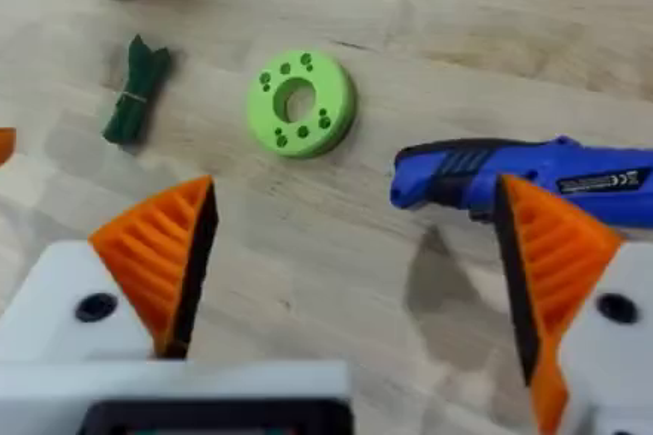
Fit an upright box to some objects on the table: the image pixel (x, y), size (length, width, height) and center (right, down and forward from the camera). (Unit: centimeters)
1. green plastic ring: [326, 125], [9.0, 8.5, 2.2], [-1.8, -8.8, 42.9] cm
2. dark green cloth bundle: [148, 68], [9.7, 2.5, 2.8], [-17.3, -11.3, 49.6] cm

